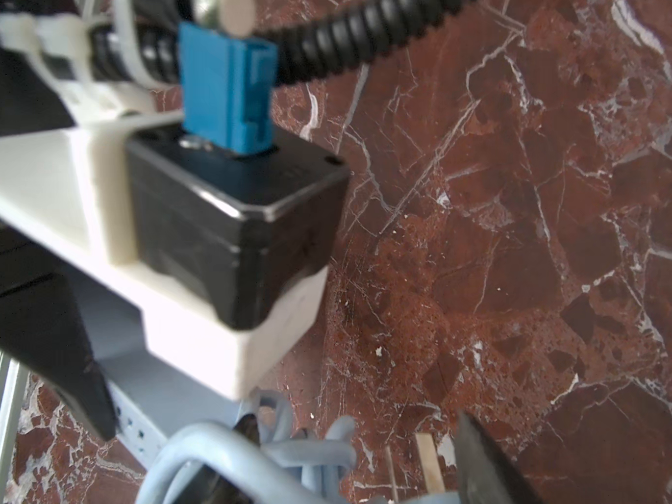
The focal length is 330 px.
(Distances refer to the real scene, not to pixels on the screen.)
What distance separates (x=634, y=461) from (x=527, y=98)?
0.261 m

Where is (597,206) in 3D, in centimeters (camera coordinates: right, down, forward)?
(20.5, -3.4, 24.5)

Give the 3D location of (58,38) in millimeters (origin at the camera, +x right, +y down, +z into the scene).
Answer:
(-52, -38, 64)

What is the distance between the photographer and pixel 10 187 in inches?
2.98

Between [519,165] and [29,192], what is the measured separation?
0.291 metres

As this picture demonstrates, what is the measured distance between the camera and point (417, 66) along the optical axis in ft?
0.956

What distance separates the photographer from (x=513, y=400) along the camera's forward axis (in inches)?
9.09

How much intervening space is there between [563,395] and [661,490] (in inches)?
2.94

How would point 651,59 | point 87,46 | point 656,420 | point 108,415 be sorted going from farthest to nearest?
point 651,59, point 656,420, point 108,415, point 87,46

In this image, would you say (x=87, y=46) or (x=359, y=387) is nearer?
(x=87, y=46)

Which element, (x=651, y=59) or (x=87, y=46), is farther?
(x=651, y=59)

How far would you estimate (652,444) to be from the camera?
0.213 metres

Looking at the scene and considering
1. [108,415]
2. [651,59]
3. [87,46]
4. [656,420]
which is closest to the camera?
[87,46]

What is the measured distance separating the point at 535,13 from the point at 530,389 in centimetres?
30.2

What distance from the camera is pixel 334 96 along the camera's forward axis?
29.9 centimetres

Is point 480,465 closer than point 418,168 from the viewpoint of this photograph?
Yes

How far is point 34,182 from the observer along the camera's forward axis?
78mm

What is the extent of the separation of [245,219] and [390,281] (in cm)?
22.0

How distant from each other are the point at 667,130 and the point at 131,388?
38.7cm

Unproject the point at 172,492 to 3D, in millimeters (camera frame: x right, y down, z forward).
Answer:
(-42, 59, 91)

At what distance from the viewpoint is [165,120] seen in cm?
6.2

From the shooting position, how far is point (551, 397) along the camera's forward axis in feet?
0.746

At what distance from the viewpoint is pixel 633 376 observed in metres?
0.221
